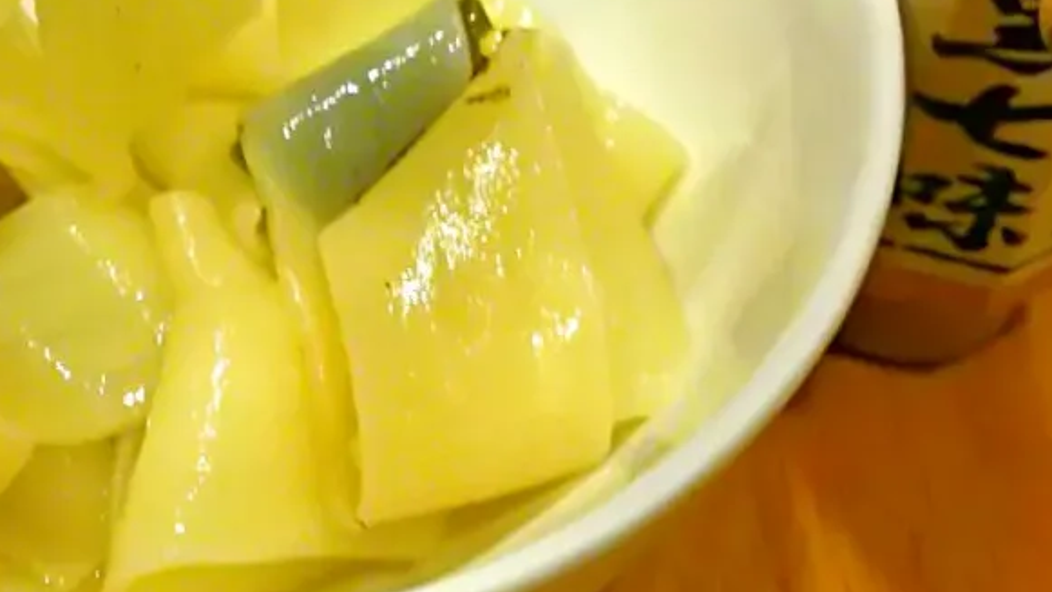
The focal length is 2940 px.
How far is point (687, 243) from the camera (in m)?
0.325
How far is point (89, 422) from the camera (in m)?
0.307
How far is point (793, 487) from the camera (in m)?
0.331
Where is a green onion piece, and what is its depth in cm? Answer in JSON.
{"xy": [364, 109], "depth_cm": 31.8}
